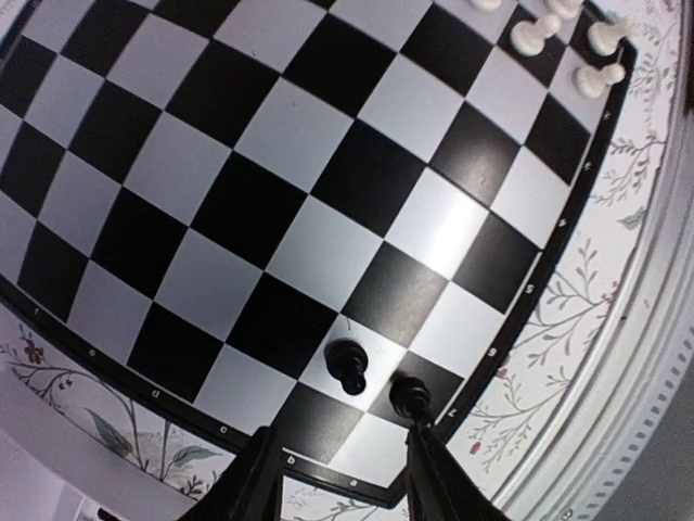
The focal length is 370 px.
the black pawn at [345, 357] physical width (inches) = 0.6
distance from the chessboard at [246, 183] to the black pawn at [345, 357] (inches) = 2.8
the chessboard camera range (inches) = 4.9
